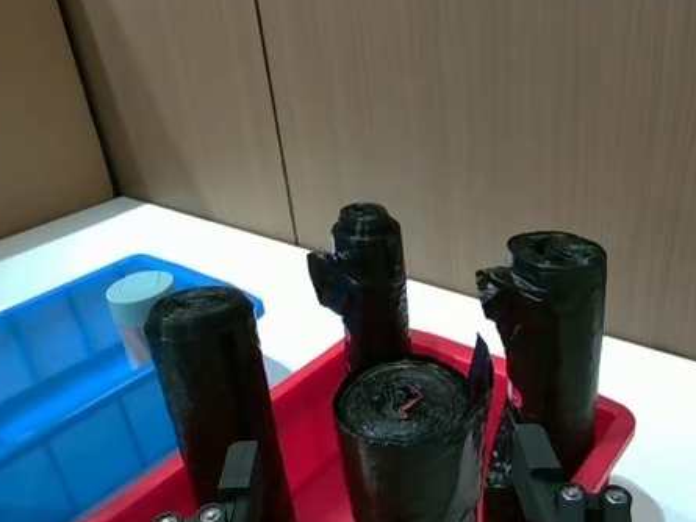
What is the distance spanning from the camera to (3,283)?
0.717m

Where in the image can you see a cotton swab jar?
(136,310)

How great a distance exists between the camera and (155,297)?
0.457m

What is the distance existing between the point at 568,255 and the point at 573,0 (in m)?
0.230

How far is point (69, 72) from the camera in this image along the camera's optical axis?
2.851ft

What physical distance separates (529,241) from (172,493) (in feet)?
0.696

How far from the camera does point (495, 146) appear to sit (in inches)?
19.41

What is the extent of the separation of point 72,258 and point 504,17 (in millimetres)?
577

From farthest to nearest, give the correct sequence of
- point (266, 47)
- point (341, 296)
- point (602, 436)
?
1. point (266, 47)
2. point (341, 296)
3. point (602, 436)

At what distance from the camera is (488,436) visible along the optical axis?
37.0 centimetres

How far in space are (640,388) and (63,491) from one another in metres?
0.385

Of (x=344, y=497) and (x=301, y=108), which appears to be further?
(x=301, y=108)

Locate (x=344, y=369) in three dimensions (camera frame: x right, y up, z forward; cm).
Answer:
(-0.2, -6.8, 38.9)

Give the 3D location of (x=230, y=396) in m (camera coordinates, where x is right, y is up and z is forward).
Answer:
(-0.049, -0.057, 0.261)

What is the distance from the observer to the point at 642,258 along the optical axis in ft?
1.466

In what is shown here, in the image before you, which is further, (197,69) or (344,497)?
(197,69)

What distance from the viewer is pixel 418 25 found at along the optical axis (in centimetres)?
49.7

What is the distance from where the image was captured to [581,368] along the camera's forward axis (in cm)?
26.9
